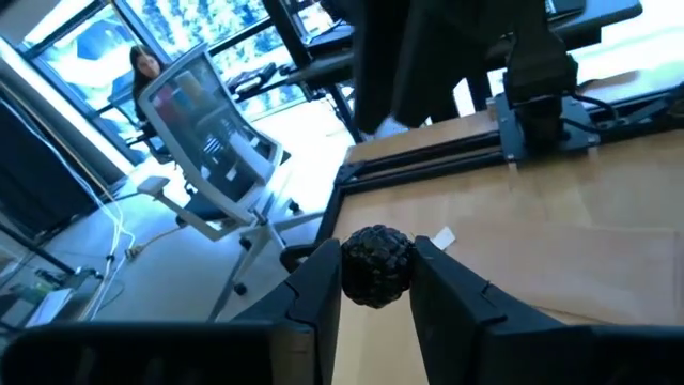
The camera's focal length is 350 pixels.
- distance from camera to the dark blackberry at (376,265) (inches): 4
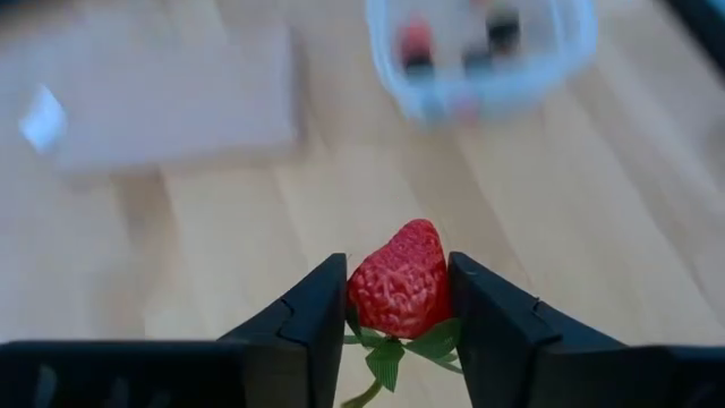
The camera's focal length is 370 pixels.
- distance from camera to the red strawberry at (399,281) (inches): 4
